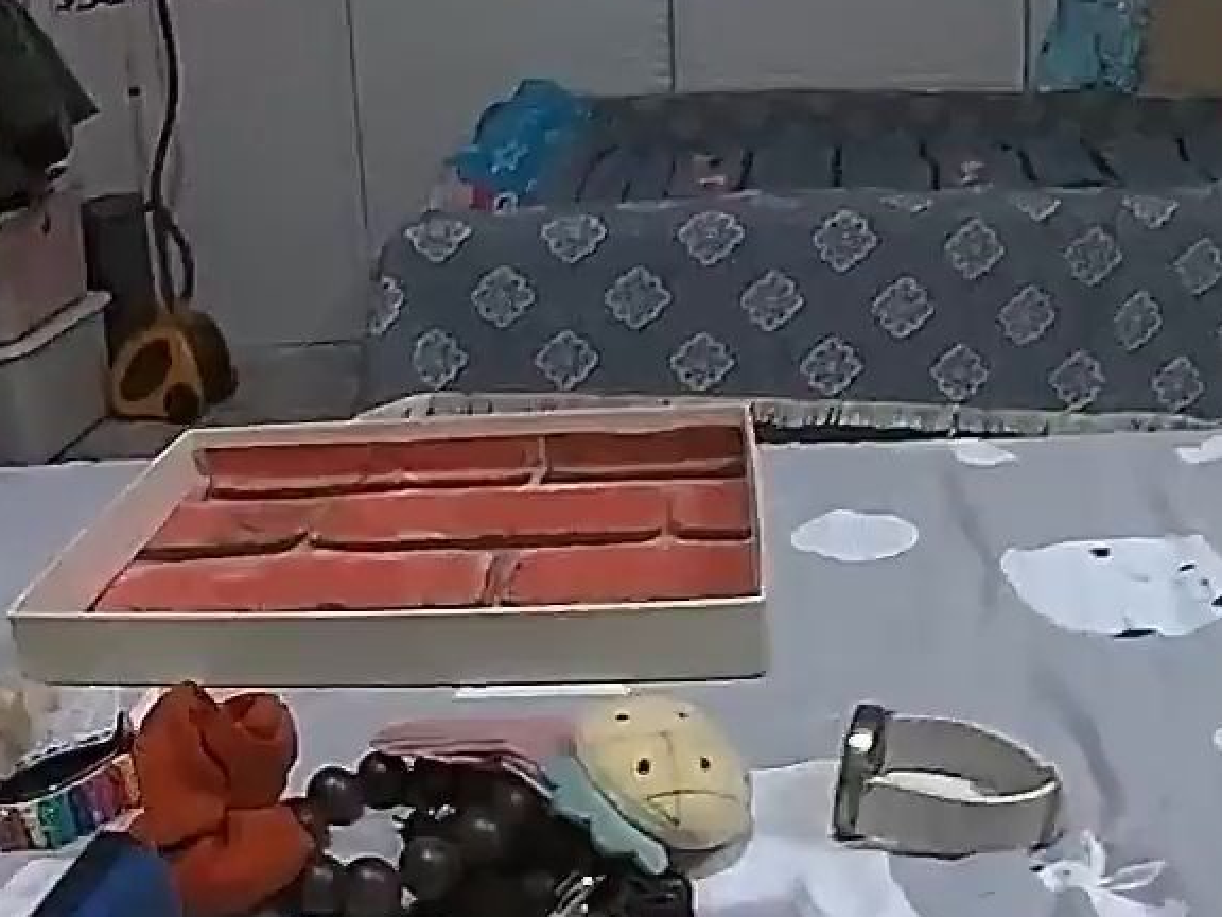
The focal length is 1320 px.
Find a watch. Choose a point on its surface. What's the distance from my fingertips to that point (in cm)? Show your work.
Where the fingertips would meet: at (714, 838), depth ~ 12.9 cm
Watch: at (1006, 807), depth ~ 39.2 cm
Forward = object depth - fingertip depth = 39.2 - 12.9 = 26.3 cm
Right of the fingertips ~ 9.3 cm
Down from the fingertips ~ 6.6 cm
Straight-line distance = sqrt(forward**2 + right**2 + down**2) = sqrt(26.3**2 + 9.3**2 + 6.6**2) = 28.7 cm
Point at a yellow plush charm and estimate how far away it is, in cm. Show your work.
Pixel: (665, 769)
Opposite edges: (609, 704), (731, 842)
Apparent span = sqrt((731 - 609)**2 + (842 - 704)**2) = 184 px
True span ~ 5.8 cm
Distance = focal length * true span / apparent span = 1320 * 5.8 / 184 = 41.6 cm
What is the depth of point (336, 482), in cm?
73.0
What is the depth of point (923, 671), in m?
0.509
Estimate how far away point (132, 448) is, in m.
3.045
